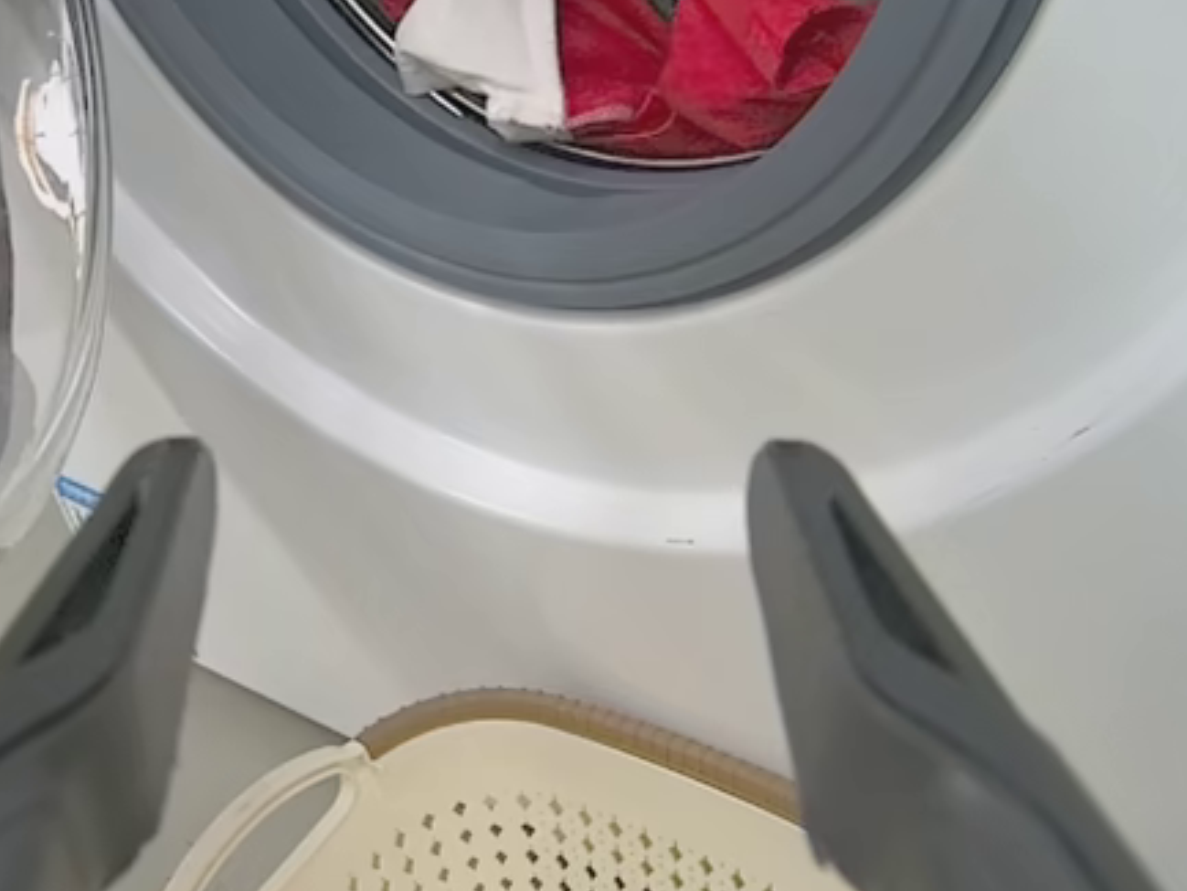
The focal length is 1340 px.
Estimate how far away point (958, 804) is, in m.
0.07
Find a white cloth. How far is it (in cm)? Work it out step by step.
Pixel: (481, 26)
Endpoints: (397, 24), (559, 18)
Size in pixels = √((559 - 397)² + (24 - 18)²) = 162 px
Real size ≈ 6.2 cm
Distance from the camera = focal length × real size / size in pixels = 1340 × 6.2 / 162 = 51.3 cm
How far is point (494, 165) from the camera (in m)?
0.49
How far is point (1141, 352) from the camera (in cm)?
31.9
